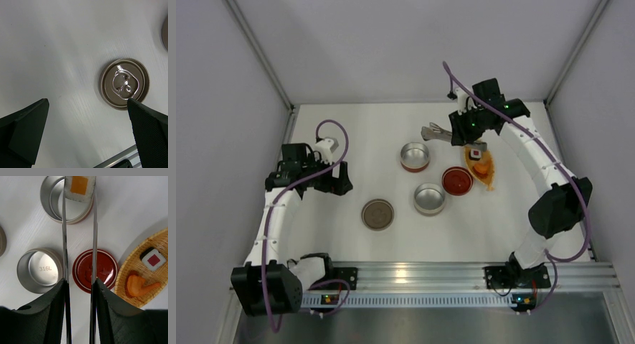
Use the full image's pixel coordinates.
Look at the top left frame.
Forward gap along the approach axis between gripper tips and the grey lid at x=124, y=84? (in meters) 0.118
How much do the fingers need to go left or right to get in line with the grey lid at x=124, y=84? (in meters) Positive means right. 0.085
